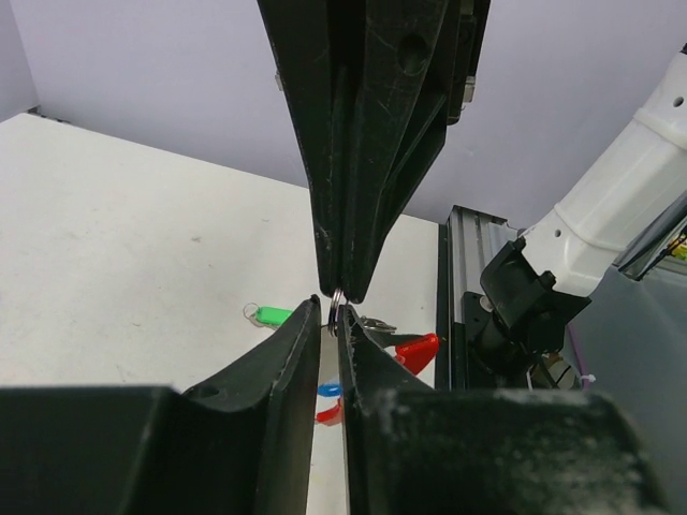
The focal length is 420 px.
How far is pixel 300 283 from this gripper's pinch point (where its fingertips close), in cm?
36.8

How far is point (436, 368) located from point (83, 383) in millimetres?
345

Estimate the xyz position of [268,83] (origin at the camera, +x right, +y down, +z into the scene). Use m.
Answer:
(-0.108, -0.268, 0.629)

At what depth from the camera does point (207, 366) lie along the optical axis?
1.341 feet

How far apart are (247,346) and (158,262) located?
15.9 centimetres

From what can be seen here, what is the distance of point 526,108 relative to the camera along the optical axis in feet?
1.932

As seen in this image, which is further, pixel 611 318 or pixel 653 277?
pixel 653 277

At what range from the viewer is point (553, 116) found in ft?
1.931

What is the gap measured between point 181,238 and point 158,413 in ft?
1.754

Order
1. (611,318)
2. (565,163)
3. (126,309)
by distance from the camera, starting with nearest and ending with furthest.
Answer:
(126,309) → (611,318) → (565,163)

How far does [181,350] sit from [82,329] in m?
0.100

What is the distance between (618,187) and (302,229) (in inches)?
15.13

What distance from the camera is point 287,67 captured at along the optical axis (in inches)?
4.55

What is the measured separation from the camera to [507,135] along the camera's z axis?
0.618m

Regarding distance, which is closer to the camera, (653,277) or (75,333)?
(75,333)

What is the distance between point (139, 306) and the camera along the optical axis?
1.460 feet

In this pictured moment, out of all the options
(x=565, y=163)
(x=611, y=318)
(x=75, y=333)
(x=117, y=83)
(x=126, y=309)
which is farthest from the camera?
(x=117, y=83)

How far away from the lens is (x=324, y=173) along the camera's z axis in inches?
5.03

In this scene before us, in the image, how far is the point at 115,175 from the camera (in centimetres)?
60.5

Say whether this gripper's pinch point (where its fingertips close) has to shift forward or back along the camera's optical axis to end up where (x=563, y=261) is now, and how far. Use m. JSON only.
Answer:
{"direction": "forward", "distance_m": 0.202}

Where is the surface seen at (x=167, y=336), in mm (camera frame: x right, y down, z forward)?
(-175, 75, 425)

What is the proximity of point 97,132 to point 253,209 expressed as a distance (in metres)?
0.366

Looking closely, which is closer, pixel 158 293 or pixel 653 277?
pixel 158 293

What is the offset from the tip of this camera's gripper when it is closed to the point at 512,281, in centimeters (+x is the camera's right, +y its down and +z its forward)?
(16.5, 0.1, 24.3)

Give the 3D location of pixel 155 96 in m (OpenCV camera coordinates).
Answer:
(-0.300, -0.268, 0.675)

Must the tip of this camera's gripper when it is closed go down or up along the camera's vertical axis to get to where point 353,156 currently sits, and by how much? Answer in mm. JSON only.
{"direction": "up", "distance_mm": 49}

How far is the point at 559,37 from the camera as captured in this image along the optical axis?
52.5 centimetres
